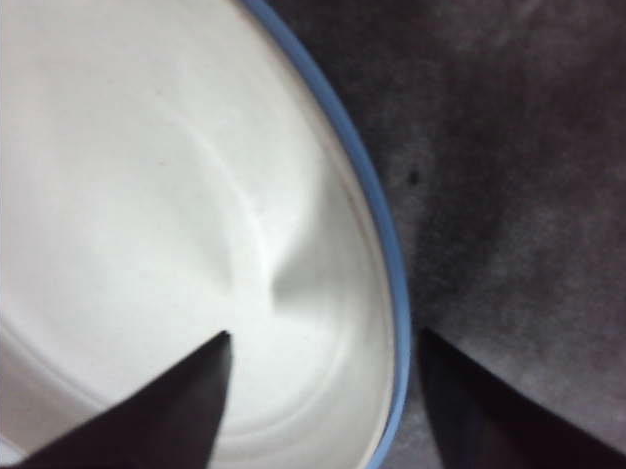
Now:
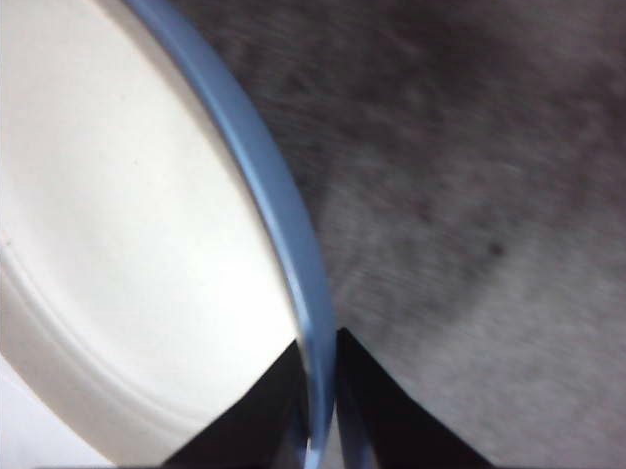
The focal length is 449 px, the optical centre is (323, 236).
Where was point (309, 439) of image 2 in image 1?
on the gripper
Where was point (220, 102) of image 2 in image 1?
moved
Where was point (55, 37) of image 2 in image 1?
out of view
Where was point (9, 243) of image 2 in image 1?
out of view
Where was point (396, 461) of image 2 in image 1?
on the gripper
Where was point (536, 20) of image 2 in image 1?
out of view
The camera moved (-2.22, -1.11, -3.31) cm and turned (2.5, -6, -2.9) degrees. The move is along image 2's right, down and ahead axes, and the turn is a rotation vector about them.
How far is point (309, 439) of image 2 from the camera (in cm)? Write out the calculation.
In image 1: it moves with the camera, so can't triangulate
Estimated depth ≈ 10.4 cm
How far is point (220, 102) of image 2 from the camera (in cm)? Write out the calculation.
In image 1: it moved, so can't triangulate
Estimated depth ≈ 8.0 cm
